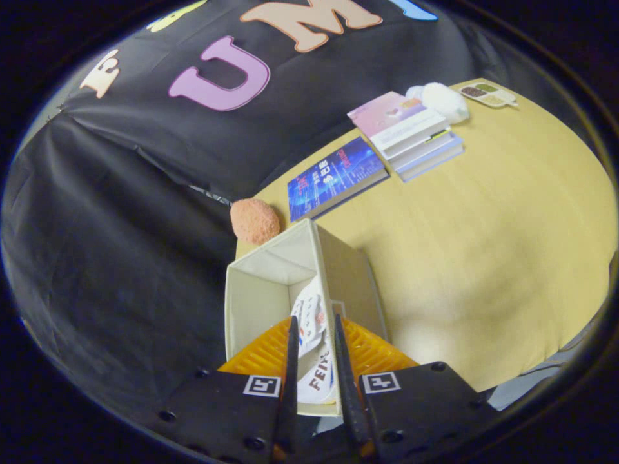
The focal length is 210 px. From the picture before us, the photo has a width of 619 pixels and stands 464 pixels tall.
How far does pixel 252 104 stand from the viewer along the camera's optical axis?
1.828 ft

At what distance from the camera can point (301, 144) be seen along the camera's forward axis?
28.59 inches

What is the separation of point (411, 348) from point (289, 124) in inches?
30.83

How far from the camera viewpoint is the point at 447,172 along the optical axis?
1.105 ft

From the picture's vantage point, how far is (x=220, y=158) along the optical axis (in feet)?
2.36

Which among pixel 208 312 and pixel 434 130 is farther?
pixel 208 312

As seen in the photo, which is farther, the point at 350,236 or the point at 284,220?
the point at 284,220

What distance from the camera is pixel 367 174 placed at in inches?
16.54

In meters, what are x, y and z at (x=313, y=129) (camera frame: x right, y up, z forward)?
(0.010, 0.418, 0.673)

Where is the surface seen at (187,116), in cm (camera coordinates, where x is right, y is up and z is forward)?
(-43.0, 46.9, 54.3)

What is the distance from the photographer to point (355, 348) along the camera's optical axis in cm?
9.7

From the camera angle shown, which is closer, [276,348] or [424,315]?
[276,348]

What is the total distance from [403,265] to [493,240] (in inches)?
6.52

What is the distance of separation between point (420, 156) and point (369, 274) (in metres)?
0.28

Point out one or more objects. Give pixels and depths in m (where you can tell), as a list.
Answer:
- open storage box (258, 290): 0.383 m
- white shoe (310, 322)
- wooden table (478, 212): 0.271 m
- orange sponge ball (255, 220): 0.537 m

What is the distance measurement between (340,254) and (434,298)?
0.17 metres

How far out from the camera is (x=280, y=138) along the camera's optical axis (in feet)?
2.27

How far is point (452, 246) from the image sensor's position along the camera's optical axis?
0.931 feet
